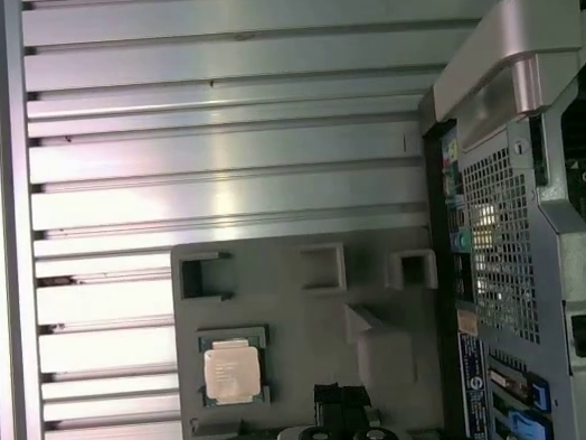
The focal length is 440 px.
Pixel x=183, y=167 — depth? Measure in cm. ~38.1 centimetres
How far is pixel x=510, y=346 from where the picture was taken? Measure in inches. ~10.2 inches
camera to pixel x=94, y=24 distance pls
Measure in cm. ~39.2 centimetres
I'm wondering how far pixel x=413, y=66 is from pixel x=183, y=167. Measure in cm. ~21.6 centimetres
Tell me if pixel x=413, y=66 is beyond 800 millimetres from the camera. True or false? false
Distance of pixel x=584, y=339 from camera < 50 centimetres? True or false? true
